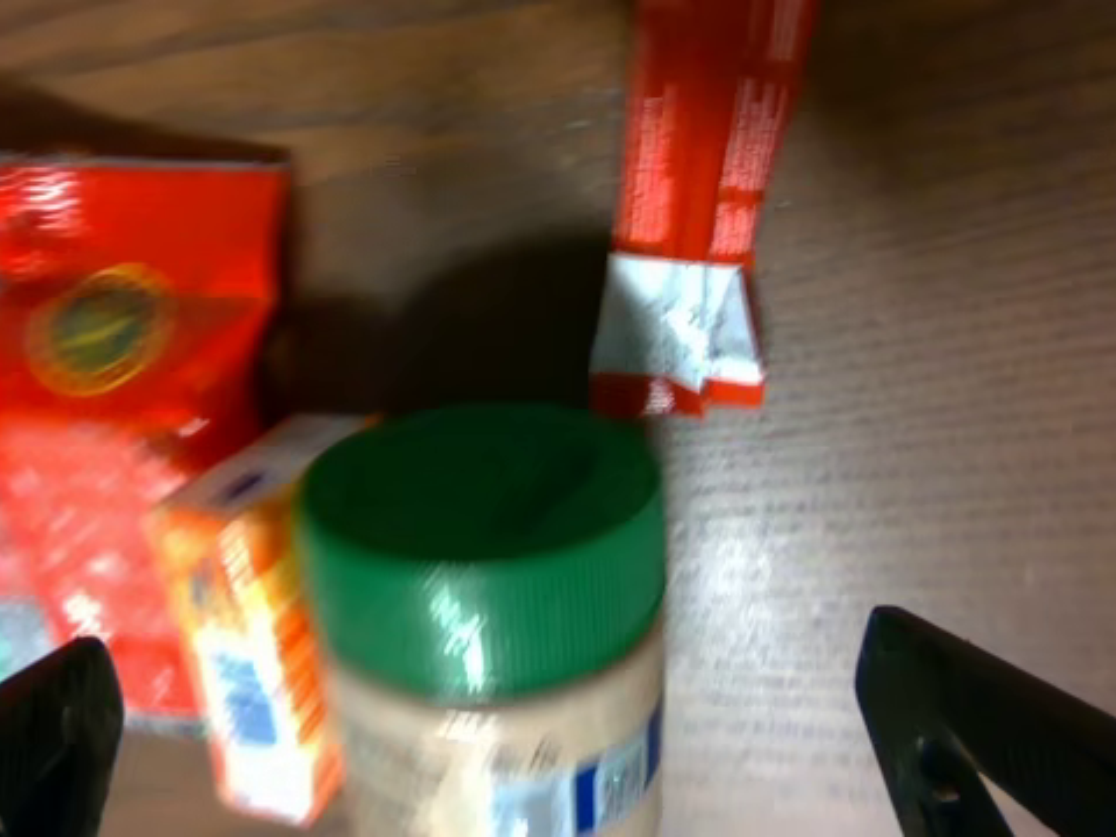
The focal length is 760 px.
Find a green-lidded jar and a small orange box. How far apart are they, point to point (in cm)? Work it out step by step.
Green-lidded jar: pixel (484, 533), depth: about 11.6 cm
Small orange box: pixel (222, 524), depth: about 13.4 cm
Difference across the image: about 4.7 cm
Depth difference = 13.4 - 11.6 = 1.8 cm
Total distance = sqrt(difference across the image^2 + depth difference^2) = sqrt(4.7^2 + 1.8^2) = 5.0 cm
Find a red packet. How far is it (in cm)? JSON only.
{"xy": [721, 47], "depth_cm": 12.0}
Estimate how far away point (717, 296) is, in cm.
13.2
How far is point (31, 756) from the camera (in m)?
0.078
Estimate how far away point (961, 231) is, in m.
0.130
